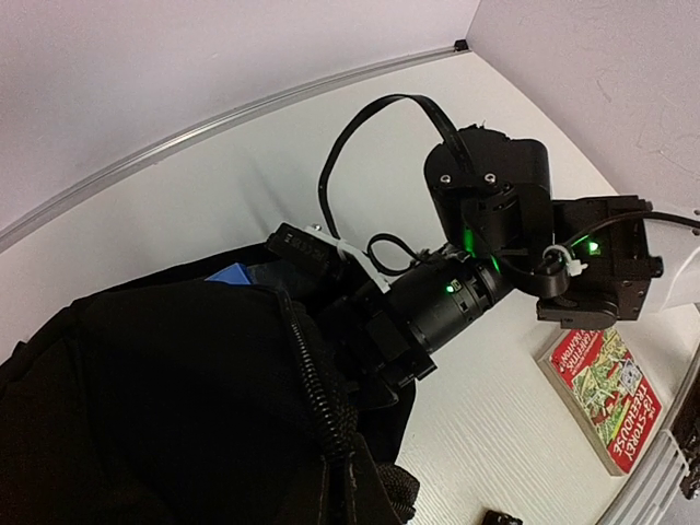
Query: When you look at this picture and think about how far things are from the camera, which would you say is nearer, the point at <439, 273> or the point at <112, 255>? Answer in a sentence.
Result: In this photo, of the point at <439, 273> and the point at <112, 255>, the one closer to the camera is the point at <439, 273>.
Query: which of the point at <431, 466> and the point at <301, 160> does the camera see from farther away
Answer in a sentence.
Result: Between the point at <431, 466> and the point at <301, 160>, the object deeper in the scene is the point at <301, 160>.
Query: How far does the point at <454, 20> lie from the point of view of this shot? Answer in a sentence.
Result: Looking through the camera, the point at <454, 20> is about 614 mm away.
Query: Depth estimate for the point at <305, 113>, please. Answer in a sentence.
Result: From the lens, the point at <305, 113> is about 513 mm away.
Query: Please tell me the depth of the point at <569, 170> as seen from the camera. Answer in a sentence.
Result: Looking through the camera, the point at <569, 170> is about 536 mm away.
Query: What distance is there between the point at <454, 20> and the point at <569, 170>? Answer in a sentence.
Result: Going straight from the point at <454, 20> to the point at <569, 170> covers 368 mm.
